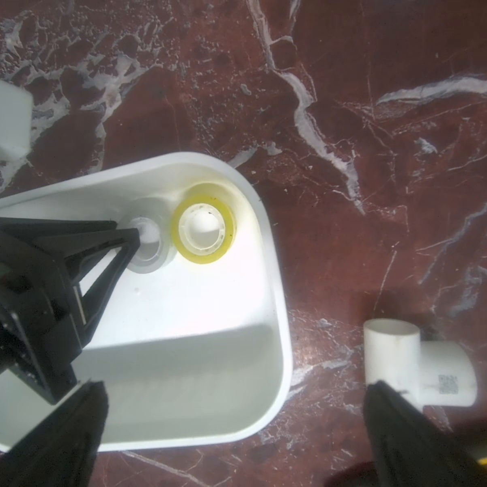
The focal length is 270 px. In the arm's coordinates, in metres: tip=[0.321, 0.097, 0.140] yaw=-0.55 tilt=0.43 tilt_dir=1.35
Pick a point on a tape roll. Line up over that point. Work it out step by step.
Tape roll: pixel (203, 218)
Where the gripper would land: (257, 299)
Error right in the picture ≈ -0.043 m
Error up in the picture ≈ 0.059 m
Picture right, in the arm's axes = (cos(yaw), sin(yaw)) = (cos(-0.55), sin(-0.55)) = (0.853, -0.523)
Picture up, in the arm's axes = (-sin(yaw), cos(yaw)) = (0.523, 0.853)
Move = error right × picture right + error up × picture up = -0.043 × (0.853, -0.523) + 0.059 × (0.523, 0.853) = (-0.006, 0.073) m
New position = tip + move = (0.321, 0.097) + (-0.006, 0.073) = (0.315, 0.170) m
Distance to move = √((-0.006)² + 0.073²) = 0.073 m
Lined up before moving (within 0.02 m)? 0.073 ≥ 0.02, so no
